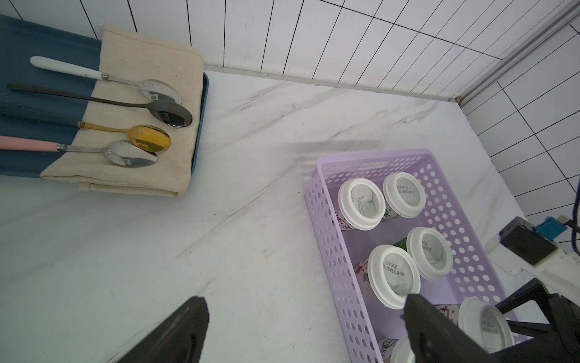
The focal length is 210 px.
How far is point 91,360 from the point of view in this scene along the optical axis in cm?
20.7

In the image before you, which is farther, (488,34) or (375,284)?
(488,34)

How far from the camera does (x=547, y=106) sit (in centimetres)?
51.4

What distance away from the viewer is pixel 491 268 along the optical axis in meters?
0.309

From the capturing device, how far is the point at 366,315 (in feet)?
0.735

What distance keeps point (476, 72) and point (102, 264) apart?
961 mm

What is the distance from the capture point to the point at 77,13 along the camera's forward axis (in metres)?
0.324

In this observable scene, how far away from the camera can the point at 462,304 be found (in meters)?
0.218

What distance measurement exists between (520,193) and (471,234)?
455 mm

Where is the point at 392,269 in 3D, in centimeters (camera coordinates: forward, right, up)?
(27.0, 13.6, -10.8)

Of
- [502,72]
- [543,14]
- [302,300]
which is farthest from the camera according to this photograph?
[502,72]

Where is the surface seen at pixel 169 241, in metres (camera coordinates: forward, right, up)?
(0.267, -0.149, -0.071)

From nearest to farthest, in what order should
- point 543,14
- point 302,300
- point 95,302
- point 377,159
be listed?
point 95,302 < point 302,300 < point 377,159 < point 543,14

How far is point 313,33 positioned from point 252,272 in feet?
1.378

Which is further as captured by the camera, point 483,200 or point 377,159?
point 483,200

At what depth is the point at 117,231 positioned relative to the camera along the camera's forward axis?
0.255 meters

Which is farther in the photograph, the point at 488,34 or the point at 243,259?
the point at 488,34

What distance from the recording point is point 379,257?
258 millimetres

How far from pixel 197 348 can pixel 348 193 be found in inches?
9.25

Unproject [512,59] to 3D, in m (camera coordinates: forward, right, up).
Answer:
(0.560, 0.619, 0.320)

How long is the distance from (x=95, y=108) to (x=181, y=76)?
0.123 metres

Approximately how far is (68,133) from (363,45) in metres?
0.537

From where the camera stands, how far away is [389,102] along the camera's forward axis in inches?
21.84
